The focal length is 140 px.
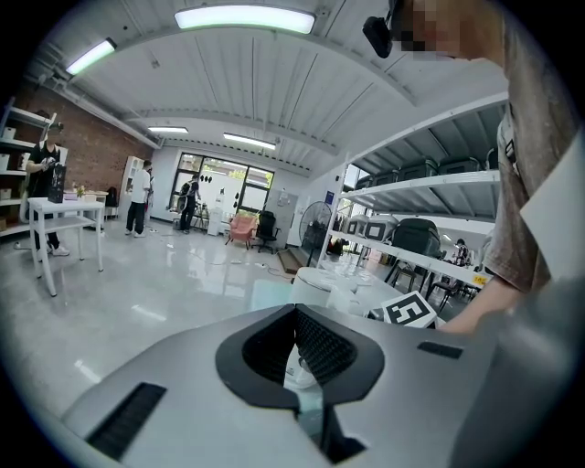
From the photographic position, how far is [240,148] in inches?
147.87

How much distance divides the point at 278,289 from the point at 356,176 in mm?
4494

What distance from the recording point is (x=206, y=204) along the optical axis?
407.1cm

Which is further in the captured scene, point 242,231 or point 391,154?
point 242,231

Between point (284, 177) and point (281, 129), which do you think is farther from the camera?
point (284, 177)

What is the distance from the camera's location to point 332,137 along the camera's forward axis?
2.413 metres

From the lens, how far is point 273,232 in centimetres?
421.8

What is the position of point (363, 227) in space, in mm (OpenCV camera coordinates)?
(720, -85, 1324)

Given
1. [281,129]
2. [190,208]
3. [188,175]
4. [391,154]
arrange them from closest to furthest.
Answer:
[391,154]
[281,129]
[190,208]
[188,175]

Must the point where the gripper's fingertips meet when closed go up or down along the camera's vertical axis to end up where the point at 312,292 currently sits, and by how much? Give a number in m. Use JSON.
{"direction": "down", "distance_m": 0.048}

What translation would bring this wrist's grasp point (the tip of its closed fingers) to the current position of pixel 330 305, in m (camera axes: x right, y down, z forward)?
(0.054, 0.063, 0.100)

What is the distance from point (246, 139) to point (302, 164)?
208.2cm

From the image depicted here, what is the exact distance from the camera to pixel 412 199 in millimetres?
879

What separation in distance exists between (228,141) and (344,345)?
15.478 feet

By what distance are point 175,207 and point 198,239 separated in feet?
6.249

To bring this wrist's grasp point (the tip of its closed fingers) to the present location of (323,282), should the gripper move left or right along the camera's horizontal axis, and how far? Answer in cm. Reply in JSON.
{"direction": "right", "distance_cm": 4.6}

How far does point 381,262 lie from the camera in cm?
497.5

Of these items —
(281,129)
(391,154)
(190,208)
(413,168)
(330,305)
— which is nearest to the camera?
(330,305)

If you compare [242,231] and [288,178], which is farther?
[288,178]

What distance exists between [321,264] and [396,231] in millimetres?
906

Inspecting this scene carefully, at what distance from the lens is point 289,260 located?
3239 millimetres

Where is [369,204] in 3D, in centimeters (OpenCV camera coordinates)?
(87.6, -35.7, 144.0)

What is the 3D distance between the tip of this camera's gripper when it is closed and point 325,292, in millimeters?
130

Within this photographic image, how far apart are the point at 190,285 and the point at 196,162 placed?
13.921 feet

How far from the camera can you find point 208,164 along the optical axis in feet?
12.709

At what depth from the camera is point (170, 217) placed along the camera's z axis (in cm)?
364.5

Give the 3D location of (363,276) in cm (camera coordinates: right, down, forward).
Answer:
(76.4, 44.7, 137.3)
